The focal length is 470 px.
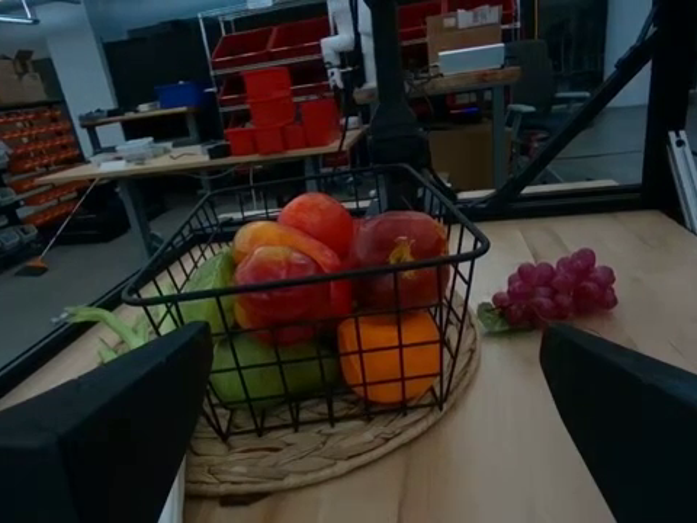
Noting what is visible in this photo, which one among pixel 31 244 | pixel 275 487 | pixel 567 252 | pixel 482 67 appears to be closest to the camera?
pixel 275 487

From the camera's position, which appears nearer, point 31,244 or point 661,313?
point 661,313

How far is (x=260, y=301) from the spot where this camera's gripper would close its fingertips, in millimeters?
188

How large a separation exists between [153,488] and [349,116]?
2546 mm

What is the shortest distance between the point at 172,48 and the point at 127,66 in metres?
0.60

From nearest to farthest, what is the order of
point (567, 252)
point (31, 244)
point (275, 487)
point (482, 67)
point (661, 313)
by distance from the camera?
point (275, 487) < point (661, 313) < point (567, 252) < point (482, 67) < point (31, 244)

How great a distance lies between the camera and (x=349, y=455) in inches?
12.37

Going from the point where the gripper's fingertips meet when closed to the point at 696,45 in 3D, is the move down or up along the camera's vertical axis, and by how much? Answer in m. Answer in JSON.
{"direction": "up", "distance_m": 0.304}

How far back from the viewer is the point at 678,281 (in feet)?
1.61

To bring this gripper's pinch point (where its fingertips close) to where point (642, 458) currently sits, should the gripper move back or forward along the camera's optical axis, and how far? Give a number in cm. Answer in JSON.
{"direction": "back", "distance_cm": 3.2}

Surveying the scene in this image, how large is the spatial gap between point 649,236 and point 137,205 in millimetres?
3402

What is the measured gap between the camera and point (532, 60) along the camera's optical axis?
3.36 meters

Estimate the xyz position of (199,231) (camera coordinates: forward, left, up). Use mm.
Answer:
(838, 266, 53)

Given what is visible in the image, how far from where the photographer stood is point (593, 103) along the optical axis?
66.1 centimetres

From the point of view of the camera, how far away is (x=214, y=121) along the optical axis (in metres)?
4.88

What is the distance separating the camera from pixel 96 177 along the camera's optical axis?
281.8cm

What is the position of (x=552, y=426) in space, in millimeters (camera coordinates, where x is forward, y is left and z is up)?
(328, -143, -116)

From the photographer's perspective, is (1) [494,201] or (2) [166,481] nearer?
(2) [166,481]

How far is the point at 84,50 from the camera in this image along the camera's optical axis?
5192 millimetres

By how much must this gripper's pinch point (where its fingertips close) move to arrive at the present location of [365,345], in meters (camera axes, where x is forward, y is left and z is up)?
(0.211, -0.002, -0.037)

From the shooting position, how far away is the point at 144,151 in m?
3.02

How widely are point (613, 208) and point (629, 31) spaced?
5212mm

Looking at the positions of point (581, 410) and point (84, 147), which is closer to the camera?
point (581, 410)

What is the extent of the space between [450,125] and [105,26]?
175.33 inches

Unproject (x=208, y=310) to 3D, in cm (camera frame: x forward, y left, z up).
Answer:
(31.0, 9.3, -3.2)

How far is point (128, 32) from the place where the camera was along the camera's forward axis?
5125 millimetres

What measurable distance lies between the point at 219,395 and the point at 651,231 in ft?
1.92
